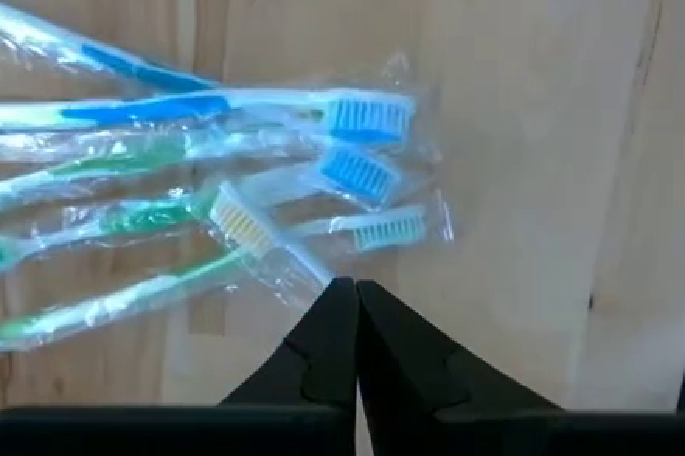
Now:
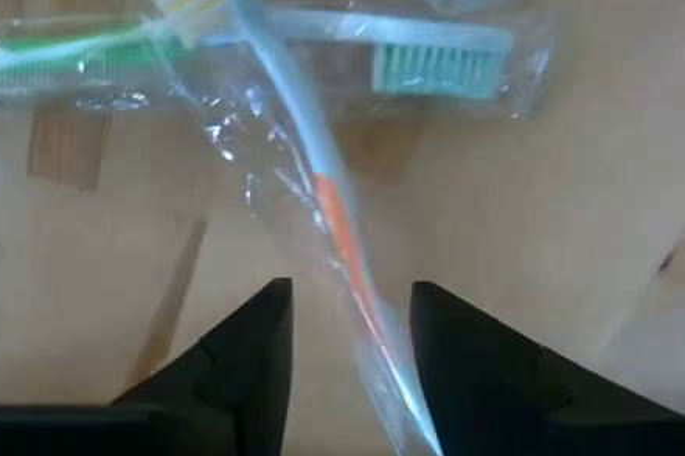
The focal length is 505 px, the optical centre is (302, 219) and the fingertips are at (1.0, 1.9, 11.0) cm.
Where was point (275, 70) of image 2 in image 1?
[299, 256]
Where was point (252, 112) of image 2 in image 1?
[296, 279]
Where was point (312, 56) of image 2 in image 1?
[317, 243]
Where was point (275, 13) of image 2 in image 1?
[290, 229]
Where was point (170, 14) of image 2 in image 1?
[243, 244]
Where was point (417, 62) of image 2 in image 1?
[374, 233]
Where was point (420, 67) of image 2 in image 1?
[377, 235]
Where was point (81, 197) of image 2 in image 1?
[217, 340]
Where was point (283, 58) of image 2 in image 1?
[301, 249]
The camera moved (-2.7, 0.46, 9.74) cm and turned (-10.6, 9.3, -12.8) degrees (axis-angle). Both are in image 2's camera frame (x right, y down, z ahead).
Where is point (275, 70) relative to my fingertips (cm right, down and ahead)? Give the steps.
Match in image 1: (299, 256)
Lens distortion: small
With the camera's turn undone = (299, 256) rotated by (10.6, -9.3, 12.8) degrees = (219, 152)
Shift in y = 152 - 70 = 82 px
Pixels from centre = 152 - 219 = -67 px
Depth = (focal length · move down - pixels from centre · move ahead) / shift = (505 · 0.46 - (-67) · 9.74) / 82 = (232.3 - (-652.58)) / 82 = 884.88 / 82 = 10.8 cm
Right of the camera = (x - centre x) · depth / focal length = (275 - 302) · 10.8 / 505 = -0.6 cm
Down from the camera = (y - centre y) · depth / focal length = (70 - 219) · 10.8 / 505 = -3.2 cm
From the fingertips = (right, down, depth) - fingertips = (-0.6, -3.2, 10.8) - (1.0, 1.9, 11.0) = (-1.6, -5.1, -0.2) cm
If I closed now, would that point be between the fingertips? no
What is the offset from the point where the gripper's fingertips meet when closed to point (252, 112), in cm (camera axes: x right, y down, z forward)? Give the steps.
Match in image 1: (296, 279)
Lens distortion: small
With the camera's turn undone = (296, 279) rotated by (10.6, -9.3, 12.8) degrees = (211, 174)
Shift in y = 174 - 112 = 62 px
Pixels from centre = 174 - 219 = -45 px
Depth = (focal length · move down - pixels from centre · move ahead) / shift = (505 · 0.46 - (-45) · 9.74) / 62 = (232.3 - (-438.3)) / 62 = 670.6 / 62 = 10.8 cm
Right of the camera = (x - centre x) · depth / focal length = (252 - 302) · 10.8 / 505 = -1.1 cm
Down from the camera = (y - centre y) · depth / focal length = (112 - 219) · 10.8 / 505 = -2.3 cm
From the fingertips = (right, down, depth) - fingertips = (-1.1, -2.3, 10.8) - (1.0, 1.9, 11.0) = (-2.1, -4.2, -0.2) cm
If I closed now, would that point be between the fingertips? no
